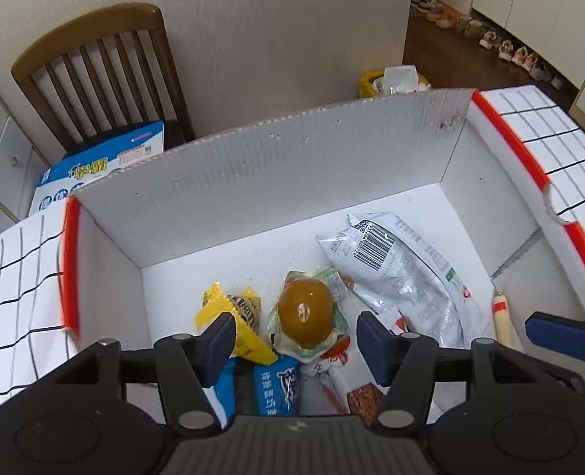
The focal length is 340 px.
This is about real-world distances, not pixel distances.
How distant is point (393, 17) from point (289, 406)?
3.811 ft

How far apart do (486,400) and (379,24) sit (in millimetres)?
1170

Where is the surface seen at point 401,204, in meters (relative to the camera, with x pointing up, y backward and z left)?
(0.028, -0.277, -0.092)

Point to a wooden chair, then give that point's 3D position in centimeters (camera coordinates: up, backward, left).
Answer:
[104, 72], at (43.9, -72.7, 50.1)

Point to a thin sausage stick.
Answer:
(501, 317)

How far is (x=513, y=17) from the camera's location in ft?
4.76

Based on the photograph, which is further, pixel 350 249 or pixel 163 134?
pixel 163 134

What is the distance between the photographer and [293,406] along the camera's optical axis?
18.1cm

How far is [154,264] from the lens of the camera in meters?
0.26

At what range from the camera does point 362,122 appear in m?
0.20

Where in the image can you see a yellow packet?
(237, 317)

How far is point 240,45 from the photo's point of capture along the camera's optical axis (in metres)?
0.85

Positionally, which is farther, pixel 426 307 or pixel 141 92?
pixel 141 92

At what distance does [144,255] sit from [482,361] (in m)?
0.24

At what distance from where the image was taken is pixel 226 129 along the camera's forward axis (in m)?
1.09

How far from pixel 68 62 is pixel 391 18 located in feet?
3.24

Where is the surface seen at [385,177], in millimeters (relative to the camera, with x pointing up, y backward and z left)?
(47, -257, -73)

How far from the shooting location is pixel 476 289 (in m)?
0.24

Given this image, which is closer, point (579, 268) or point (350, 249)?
point (579, 268)

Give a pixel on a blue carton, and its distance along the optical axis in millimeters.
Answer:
[100, 167], 738 millimeters

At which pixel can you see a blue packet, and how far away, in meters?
(272, 390), 0.185 meters

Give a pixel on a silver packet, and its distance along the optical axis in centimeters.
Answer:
[404, 271], 21.8 centimeters

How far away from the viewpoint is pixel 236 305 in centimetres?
20.8
